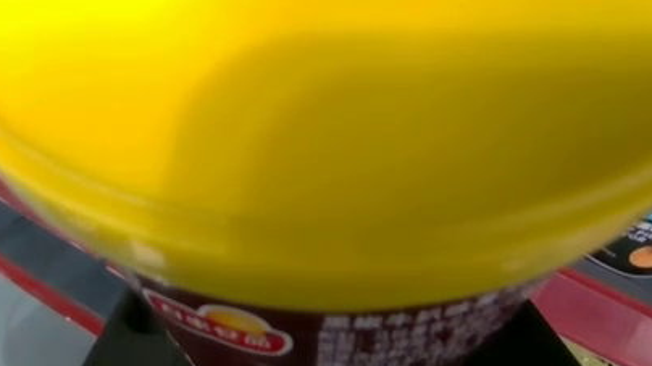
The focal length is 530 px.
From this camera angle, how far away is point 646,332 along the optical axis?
0.292 metres

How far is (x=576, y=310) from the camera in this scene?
0.298 metres

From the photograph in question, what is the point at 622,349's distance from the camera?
30.0 centimetres

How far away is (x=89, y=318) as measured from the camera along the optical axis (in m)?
1.037

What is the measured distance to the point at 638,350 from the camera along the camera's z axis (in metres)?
0.298
